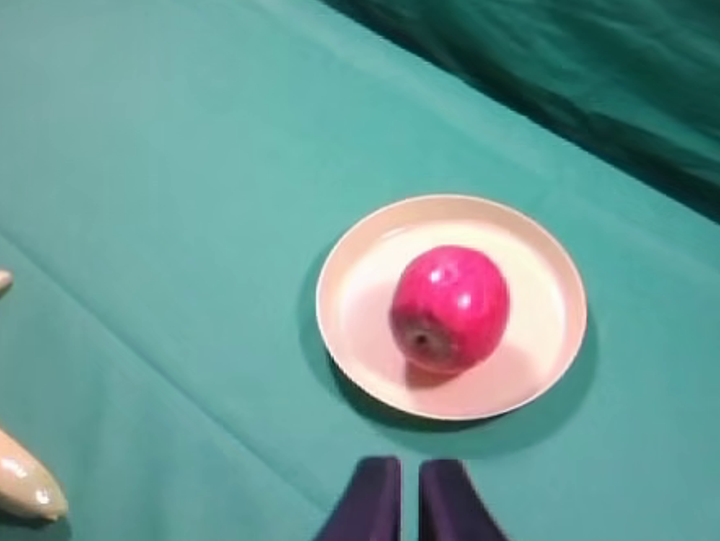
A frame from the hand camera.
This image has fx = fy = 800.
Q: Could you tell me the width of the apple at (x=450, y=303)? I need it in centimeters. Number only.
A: 7.1
